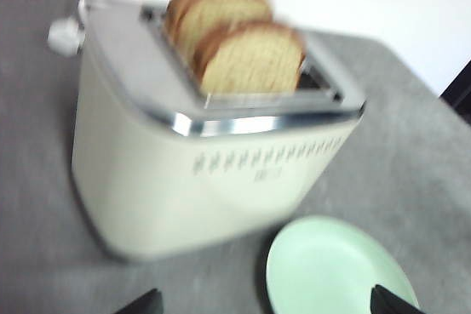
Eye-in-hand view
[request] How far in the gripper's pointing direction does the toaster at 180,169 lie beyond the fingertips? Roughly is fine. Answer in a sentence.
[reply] Counting only the direction the gripper points, the toaster is ahead of the jaw tips by 17 centimeters.
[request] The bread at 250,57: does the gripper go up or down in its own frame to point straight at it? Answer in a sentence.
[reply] In the gripper's own frame, the vertical direction toward the bread at 250,57 is up.
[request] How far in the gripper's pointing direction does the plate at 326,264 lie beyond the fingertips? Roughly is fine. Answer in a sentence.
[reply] Counting only the direction the gripper points, the plate is ahead of the jaw tips by 33 centimeters.
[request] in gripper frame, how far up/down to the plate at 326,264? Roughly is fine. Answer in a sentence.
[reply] For the arm to point straight at the plate at 326,264, its up/down shift in the gripper frame is 17 centimeters down.
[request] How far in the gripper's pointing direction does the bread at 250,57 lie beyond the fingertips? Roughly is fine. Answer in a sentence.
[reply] Counting only the direction the gripper points, the bread at 250,57 is ahead of the jaw tips by 23 centimeters.
